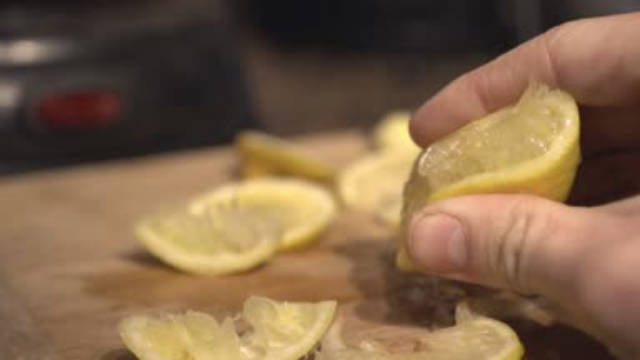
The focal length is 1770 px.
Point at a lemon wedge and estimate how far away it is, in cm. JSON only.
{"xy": [225, 344], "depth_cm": 55.7}
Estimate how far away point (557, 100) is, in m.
0.56
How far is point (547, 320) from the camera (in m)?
0.59
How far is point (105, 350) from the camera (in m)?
0.59
